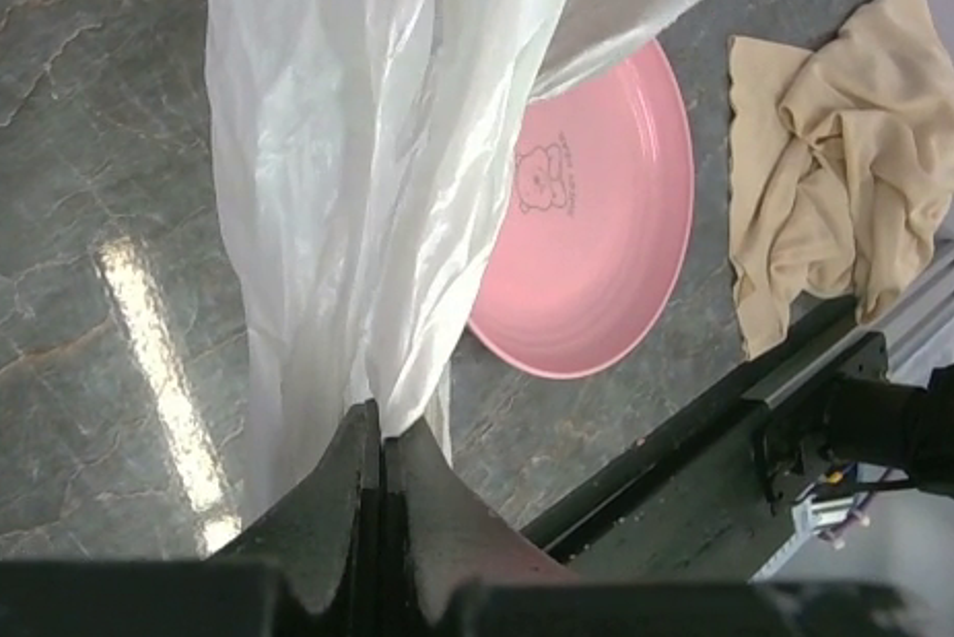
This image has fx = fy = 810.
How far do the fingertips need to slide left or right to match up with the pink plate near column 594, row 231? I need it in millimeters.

right by 112

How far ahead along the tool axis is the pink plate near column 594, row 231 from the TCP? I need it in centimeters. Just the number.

24

